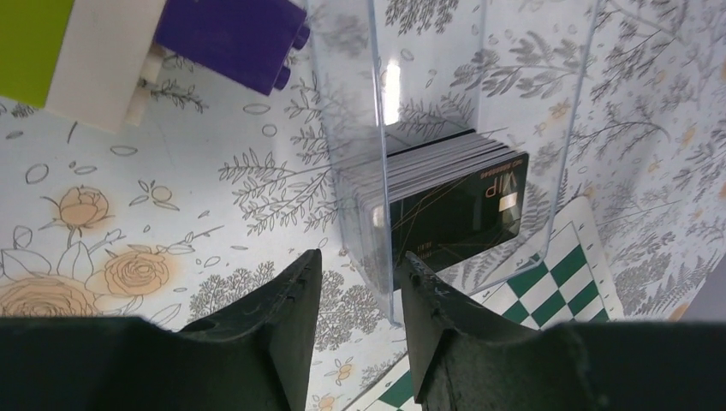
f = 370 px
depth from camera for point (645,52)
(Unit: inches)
9.8in
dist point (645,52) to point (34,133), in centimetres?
34.2cm
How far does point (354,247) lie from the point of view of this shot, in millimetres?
207mm
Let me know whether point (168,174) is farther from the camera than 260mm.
no
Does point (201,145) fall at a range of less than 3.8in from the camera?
no
